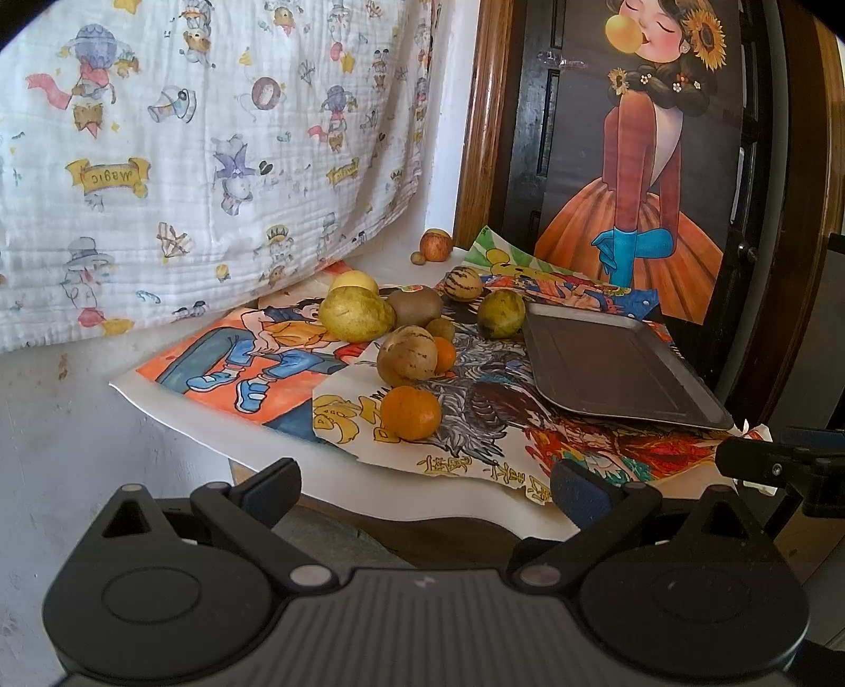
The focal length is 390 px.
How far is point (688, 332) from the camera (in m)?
1.026
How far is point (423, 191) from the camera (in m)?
0.808
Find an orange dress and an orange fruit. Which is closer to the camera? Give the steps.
Orange dress: at (620, 201), depth ≈ 91.9 cm
Orange fruit: at (412, 414), depth ≈ 23.1 cm
Compare the depths: 23.1 < 91.9
Closer: orange fruit
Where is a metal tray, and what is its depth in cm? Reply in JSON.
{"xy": [597, 363], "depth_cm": 40.3}
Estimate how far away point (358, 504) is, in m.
0.195
